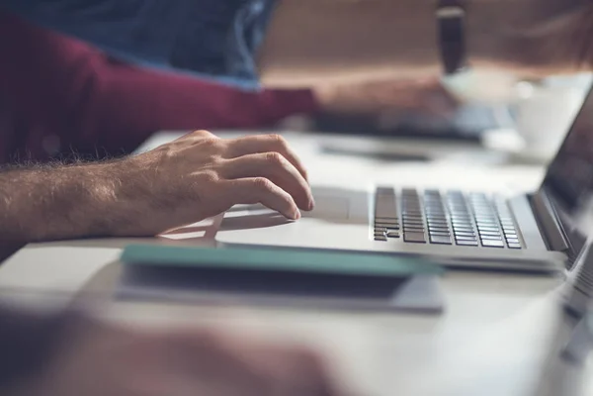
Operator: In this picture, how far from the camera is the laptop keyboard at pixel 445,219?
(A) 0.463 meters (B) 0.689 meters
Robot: B
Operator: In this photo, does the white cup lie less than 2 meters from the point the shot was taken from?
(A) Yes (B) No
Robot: A
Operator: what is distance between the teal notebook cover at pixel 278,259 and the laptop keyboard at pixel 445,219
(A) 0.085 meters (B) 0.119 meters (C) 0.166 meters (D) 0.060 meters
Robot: C
